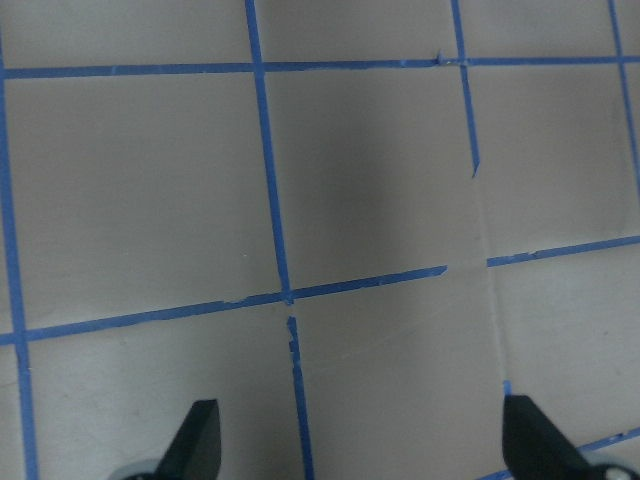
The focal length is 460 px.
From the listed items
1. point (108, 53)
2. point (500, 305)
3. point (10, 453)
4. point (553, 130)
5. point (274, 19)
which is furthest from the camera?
point (553, 130)

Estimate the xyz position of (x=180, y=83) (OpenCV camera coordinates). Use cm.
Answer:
(-14.2, -15.3, 45.5)

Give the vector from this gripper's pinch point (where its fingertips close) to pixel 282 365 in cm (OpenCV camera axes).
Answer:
(-5.4, 6.7, 30.1)

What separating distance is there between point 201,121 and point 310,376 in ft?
0.912

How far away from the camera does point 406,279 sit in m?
0.513

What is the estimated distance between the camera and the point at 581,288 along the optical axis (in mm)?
591

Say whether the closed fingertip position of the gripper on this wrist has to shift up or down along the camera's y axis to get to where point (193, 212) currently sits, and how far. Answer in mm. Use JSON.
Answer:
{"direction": "up", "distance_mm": 84}

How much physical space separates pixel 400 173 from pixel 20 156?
1.222ft

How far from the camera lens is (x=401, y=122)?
529 millimetres

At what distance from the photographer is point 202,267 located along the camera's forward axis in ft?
1.463

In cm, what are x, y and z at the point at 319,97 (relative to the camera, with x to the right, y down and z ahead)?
(-0.5, -15.3, 50.0)

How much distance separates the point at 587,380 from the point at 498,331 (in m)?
0.149

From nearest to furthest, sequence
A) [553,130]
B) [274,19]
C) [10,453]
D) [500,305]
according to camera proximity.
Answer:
[10,453]
[274,19]
[500,305]
[553,130]

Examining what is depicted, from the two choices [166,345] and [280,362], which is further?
[280,362]

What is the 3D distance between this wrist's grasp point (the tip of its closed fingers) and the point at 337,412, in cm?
33.6

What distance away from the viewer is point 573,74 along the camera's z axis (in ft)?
2.028

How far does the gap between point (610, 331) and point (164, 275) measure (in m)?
0.554

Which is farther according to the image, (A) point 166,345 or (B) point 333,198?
(B) point 333,198

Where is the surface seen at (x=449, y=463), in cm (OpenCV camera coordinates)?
(13.8, 24.7, 51.0)

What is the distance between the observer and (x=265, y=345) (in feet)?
1.503

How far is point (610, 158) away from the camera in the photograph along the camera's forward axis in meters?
0.625

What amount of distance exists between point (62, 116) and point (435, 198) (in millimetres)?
389

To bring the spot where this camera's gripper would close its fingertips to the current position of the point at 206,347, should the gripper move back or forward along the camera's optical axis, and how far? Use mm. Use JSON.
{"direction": "forward", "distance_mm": 280}

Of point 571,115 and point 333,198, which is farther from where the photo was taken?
point 571,115

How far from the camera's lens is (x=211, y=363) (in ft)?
1.444

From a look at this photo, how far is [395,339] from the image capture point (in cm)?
50.3

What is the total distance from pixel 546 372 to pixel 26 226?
0.580 m
